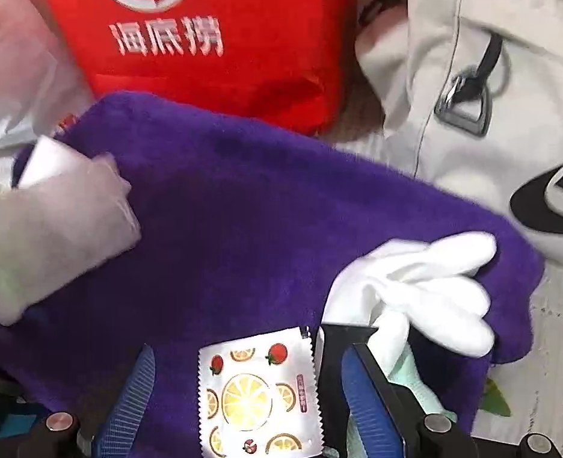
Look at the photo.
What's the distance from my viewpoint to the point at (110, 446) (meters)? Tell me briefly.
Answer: Along the camera's viewing axis, the point at (110, 446) is 0.068 meters out.
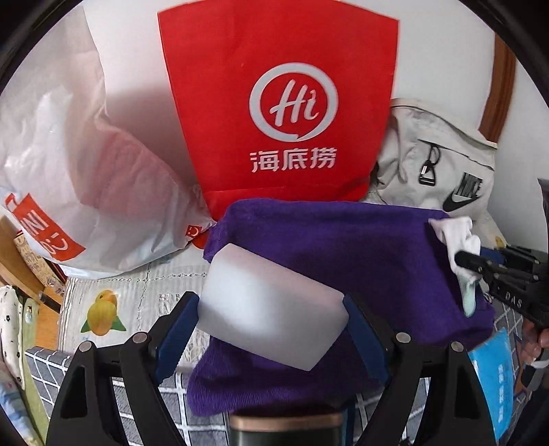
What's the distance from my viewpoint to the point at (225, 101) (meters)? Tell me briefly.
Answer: Along the camera's viewing axis, the point at (225, 101) is 0.161 meters out.
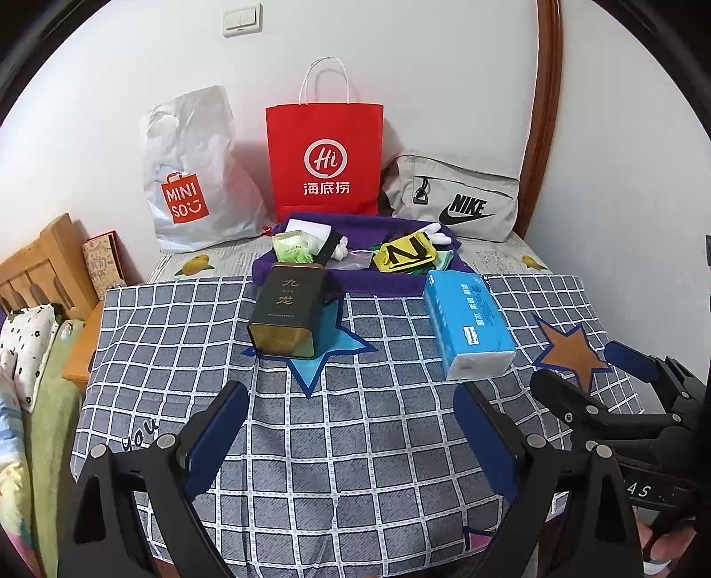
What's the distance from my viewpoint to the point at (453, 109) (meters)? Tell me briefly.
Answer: Along the camera's viewing axis, the point at (453, 109) is 0.528 meters out.
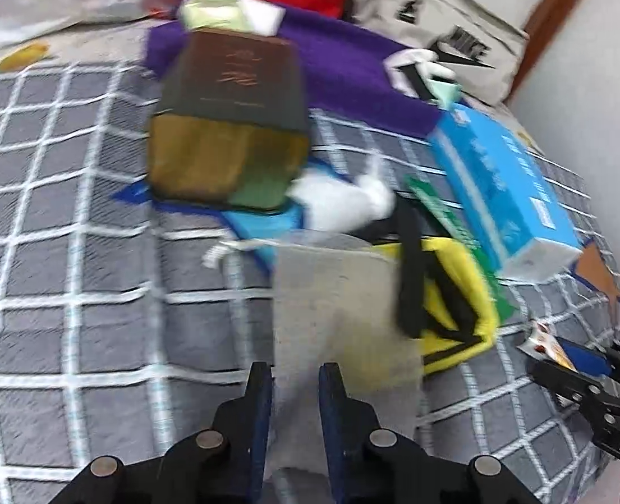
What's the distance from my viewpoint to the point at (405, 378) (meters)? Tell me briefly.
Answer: Along the camera's viewing axis, the point at (405, 378) is 0.145 meters out.
